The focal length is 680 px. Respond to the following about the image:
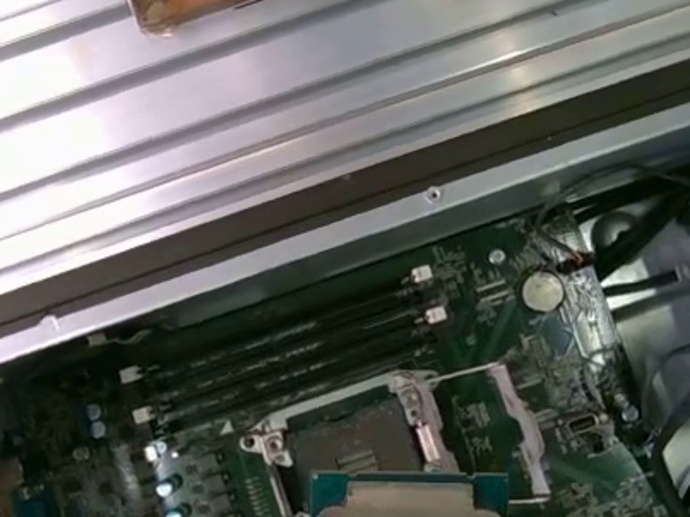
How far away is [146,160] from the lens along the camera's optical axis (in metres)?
0.376

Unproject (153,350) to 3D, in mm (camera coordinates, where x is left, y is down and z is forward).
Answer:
(95, 46, 340)

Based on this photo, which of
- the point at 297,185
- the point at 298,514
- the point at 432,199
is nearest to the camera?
the point at 432,199

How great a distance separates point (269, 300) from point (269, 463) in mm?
79

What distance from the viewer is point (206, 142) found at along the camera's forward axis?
375mm

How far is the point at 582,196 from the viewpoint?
0.356 m

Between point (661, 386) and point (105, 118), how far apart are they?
32.9 centimetres

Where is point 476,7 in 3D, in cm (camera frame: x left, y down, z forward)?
(-7.3, -13.8, 37.5)

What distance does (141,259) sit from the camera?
0.193 meters

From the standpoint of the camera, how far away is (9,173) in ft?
1.242

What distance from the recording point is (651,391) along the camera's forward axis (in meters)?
0.336

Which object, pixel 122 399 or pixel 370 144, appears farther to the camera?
pixel 370 144

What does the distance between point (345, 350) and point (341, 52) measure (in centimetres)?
16.4

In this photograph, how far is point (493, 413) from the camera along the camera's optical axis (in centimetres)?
32.8

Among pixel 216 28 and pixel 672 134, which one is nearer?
pixel 672 134

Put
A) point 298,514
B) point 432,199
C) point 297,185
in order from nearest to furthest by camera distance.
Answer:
point 432,199 → point 298,514 → point 297,185

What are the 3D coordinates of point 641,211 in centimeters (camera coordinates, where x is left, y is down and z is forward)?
(-15.7, -2.5, 35.3)

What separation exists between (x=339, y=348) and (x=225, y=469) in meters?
0.082

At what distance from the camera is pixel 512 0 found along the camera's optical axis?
0.375 m

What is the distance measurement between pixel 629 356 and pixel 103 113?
1.017 feet

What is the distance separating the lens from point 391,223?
0.629ft

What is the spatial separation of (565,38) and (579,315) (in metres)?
0.154

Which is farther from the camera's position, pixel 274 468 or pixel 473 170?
pixel 274 468
